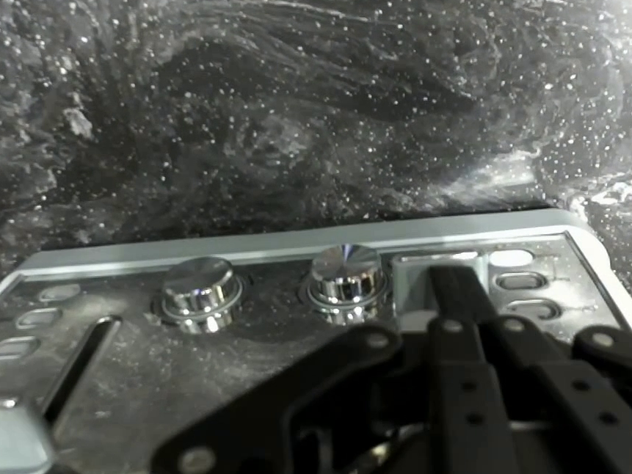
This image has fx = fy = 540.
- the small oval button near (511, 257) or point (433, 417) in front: point (433, 417)
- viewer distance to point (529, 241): 8.6 inches
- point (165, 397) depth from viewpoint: 6.7 inches
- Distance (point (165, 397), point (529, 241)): 6.0 inches
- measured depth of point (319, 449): 4.1 inches
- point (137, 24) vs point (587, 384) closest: point (587, 384)
